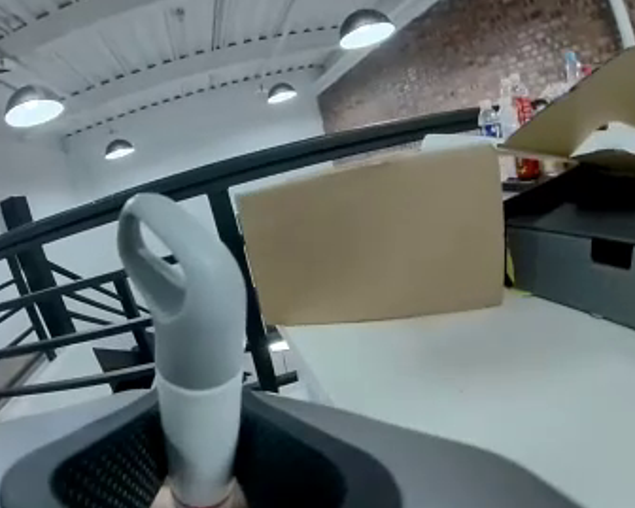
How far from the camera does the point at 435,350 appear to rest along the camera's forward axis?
0.223m

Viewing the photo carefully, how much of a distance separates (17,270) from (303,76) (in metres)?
6.589

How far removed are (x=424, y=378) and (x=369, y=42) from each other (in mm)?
3129

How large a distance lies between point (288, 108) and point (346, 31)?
4102 mm

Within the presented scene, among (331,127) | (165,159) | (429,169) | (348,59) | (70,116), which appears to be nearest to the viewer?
(429,169)

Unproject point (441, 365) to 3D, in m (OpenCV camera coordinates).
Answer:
(0.091, 0.077, 0.206)

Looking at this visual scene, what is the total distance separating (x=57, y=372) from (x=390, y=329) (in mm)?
2103

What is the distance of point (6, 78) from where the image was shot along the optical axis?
1643 mm

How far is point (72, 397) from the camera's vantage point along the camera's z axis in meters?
1.350

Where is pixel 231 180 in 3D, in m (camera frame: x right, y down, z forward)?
(-0.235, -0.213, 0.775)

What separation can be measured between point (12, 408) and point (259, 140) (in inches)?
242.19

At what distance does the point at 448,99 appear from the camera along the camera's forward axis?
11.159ft

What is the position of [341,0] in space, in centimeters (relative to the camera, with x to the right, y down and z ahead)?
(62.4, -349.9, 342.2)

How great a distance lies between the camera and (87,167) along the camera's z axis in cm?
452.6

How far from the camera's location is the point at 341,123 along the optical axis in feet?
19.183

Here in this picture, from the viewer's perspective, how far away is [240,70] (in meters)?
4.922

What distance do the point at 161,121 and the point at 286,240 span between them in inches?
247.74

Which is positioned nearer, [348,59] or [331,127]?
[348,59]

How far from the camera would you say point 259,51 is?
3908mm

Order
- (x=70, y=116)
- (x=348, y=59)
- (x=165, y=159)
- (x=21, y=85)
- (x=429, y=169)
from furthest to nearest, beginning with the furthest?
(x=165, y=159) → (x=348, y=59) → (x=70, y=116) → (x=21, y=85) → (x=429, y=169)

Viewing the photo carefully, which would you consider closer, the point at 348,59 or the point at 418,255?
the point at 418,255

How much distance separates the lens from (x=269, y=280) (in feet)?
0.886

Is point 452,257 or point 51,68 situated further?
point 51,68
